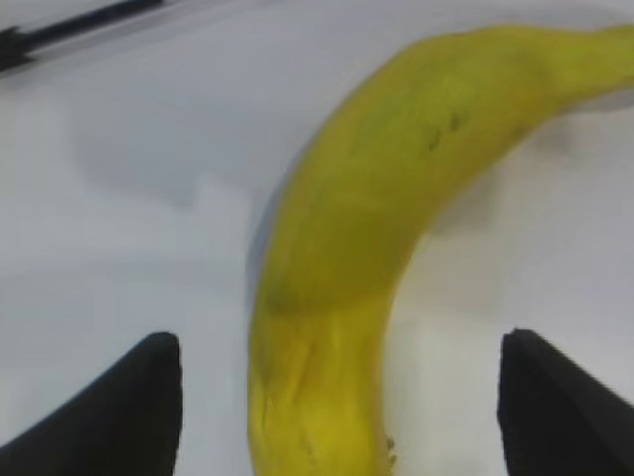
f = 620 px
Find the depth of point (x=541, y=275). 16.6cm
Find the depth of point (x=83, y=210). 18.7cm
Find the depth of the banana at (x=363, y=234). 13.7cm
Find the depth of point (x=359, y=212). 13.6cm
Find the depth of the pen at (x=111, y=10). 17.3cm
